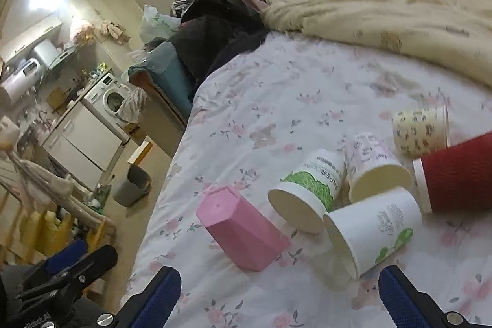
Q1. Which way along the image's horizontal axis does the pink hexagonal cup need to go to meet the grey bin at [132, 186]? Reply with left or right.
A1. left

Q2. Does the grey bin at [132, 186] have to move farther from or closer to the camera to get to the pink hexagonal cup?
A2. closer

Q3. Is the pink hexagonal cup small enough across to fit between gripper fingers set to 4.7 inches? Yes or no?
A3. yes

